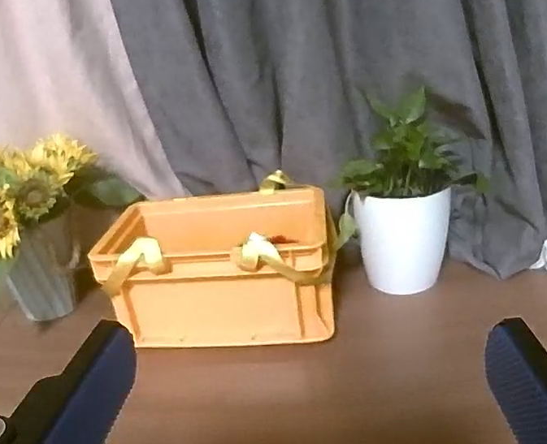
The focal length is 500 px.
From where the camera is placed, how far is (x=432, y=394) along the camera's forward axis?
0.497 metres

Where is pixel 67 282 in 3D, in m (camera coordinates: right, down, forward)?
(-0.318, 0.097, 0.724)

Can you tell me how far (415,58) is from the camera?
0.652m

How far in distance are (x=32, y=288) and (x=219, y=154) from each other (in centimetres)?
36.0

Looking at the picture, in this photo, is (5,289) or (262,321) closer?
(262,321)

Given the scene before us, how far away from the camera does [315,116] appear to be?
0.709 meters

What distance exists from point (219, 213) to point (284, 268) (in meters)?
0.212

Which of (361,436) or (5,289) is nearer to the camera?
(361,436)

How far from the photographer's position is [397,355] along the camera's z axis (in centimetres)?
57.1

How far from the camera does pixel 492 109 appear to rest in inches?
25.64

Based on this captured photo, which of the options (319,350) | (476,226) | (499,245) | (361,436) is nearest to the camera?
(361,436)

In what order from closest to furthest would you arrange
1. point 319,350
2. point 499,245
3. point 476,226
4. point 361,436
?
point 361,436
point 319,350
point 499,245
point 476,226

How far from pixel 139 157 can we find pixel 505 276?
600mm

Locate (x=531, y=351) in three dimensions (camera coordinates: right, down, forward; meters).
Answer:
(0.051, 0.027, 0.089)

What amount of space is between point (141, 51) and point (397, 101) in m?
0.399

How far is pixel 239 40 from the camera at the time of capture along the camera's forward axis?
0.702 metres

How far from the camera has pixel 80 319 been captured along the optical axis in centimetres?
72.3

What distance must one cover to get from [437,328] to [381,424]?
0.179 m

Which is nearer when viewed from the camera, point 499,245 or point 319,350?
point 319,350

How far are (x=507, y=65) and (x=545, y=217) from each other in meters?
0.225

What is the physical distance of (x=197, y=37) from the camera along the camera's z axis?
71.2 centimetres

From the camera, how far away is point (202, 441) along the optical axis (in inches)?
18.94

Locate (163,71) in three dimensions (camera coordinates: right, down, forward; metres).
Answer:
(-0.167, -0.224, 0.717)
